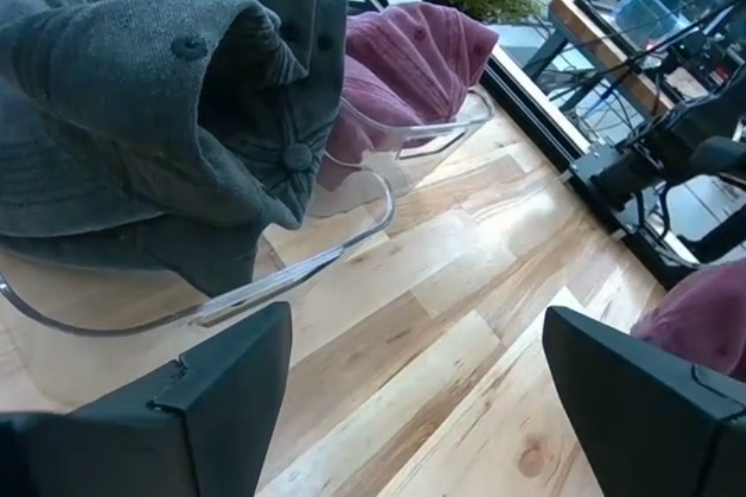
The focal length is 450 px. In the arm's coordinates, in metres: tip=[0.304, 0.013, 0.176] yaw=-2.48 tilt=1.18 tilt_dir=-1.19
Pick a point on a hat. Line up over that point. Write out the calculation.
Hat: at (418, 46)
Where the gripper would land: (208, 492)
Error right in the image ~ 0.038 m
Error up in the image ~ 0.281 m
Image right, in the arm's axes = (cos(yaw), sin(yaw)) = (cos(-2.48), sin(-2.48)) = (-0.789, -0.614)
Image up, in the arm's axes = (-sin(yaw), cos(yaw)) = (0.614, -0.789)
Move = error right * image right + error up * image up = 0.038 * (-0.789, -0.614) + 0.281 * (0.614, -0.789) = (0.143, -0.245) m
Target = tip + move = (0.304, 0.013) + (0.143, -0.245) = (0.447, -0.232) m
Length of the move = sqrt(0.143**2 + (-0.245)**2) = 0.284 m
Lined up before moving (within 0.02 m)? 0.284 >= 0.02, so no
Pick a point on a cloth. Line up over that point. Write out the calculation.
Cloth: at (734, 336)
Where the gripper would land: (208, 492)
Error right in the image ~ 0.314 m
Error up in the image ~ 0.119 m
Image right, in the arm's axes = (cos(yaw), sin(yaw)) = (cos(-2.48), sin(-2.48)) = (-0.789, -0.614)
Image up, in the arm's axes = (-sin(yaw), cos(yaw)) = (0.614, -0.789)
Move = error right * image right + error up * image up = 0.314 * (-0.789, -0.614) + 0.119 * (0.614, -0.789) = (-0.175, -0.287) m
Target = tip + move = (0.304, 0.013) + (-0.175, -0.287) = (0.129, -0.274) m
Length of the move = sqrt((-0.175)**2 + (-0.287)**2) = 0.336 m
Lined up before moving (within 0.02 m)? 0.336 >= 0.02, so no
